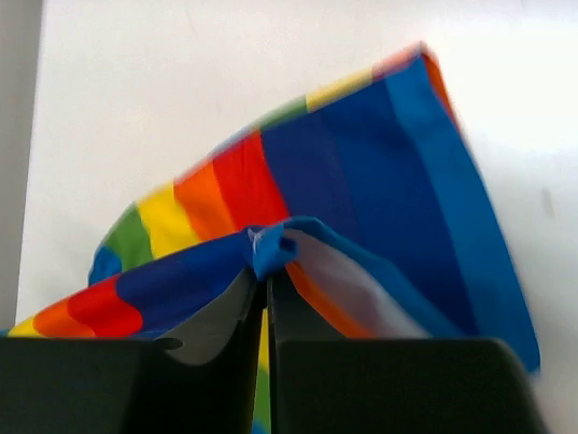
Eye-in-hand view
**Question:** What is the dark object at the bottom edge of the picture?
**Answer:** It is the black gripper of the robot or hand-held device.

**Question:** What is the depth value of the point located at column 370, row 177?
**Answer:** 33.3cm or so.

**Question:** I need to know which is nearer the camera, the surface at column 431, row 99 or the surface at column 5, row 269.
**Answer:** The surface at column 431, row 99 is closer to the camera.

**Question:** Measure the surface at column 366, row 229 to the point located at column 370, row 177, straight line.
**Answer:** My estimate is 4.2cm.

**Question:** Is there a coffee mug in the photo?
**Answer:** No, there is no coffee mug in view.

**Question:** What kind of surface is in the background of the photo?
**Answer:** A plain white surface

